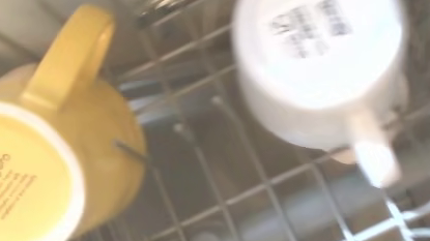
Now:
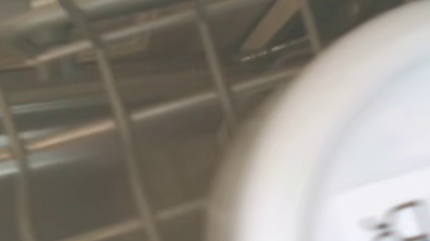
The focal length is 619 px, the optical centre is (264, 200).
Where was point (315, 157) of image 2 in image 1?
[251, 5]
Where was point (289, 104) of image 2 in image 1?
out of view
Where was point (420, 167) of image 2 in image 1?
[284, 3]
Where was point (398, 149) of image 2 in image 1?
out of view
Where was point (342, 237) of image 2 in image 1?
[263, 28]
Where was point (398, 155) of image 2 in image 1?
[276, 0]
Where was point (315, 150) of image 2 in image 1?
[251, 3]
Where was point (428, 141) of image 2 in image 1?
out of view
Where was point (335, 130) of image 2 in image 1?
out of view
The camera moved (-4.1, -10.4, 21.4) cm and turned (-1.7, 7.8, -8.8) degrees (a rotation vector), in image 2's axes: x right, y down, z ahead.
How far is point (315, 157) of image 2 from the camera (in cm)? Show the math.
Match in image 1: (251, 5)
Lens distortion: small
With the camera's turn undone = (251, 5) rotated by (1.7, -7.8, 8.8) degrees = (198, -23)
Parallax in y = -23 − 157 = -180 px
Pixels from centre = -23 − 200 = -223 px
Depth = (focal length × move down − pixels from centre × move ahead) ÷ parallax = (619 × (-10.4) − (-223) × 21.4) ÷ (-180) = (-6437.6 − (-4772.2)) ÷ (-180) = -1665.4 ÷ (-180) = 9.3 cm
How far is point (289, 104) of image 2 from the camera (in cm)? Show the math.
Match in image 1: out of view, so can't triangulate
Estimated depth ≈ 9.8 cm
